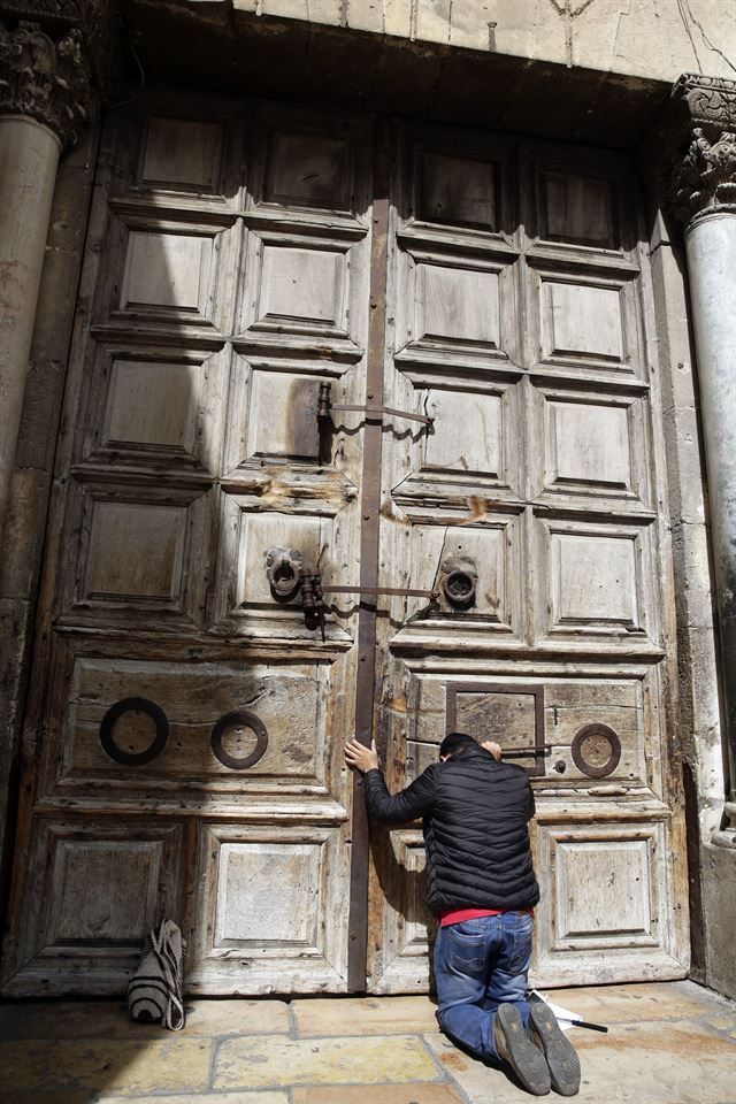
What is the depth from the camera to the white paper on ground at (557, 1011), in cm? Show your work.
Opposite edges: (530, 991), (581, 1020)
Physical size across the view ≈ 23.5 cm
Size in pixels = sqrt((581 - 530)^2 + (1020 - 991)^2) = 59 px
Focal length ≈ 790 px
Distance = focal length * physical size / size in pixels = 790 * 23.5 / 59 = 314.7 cm
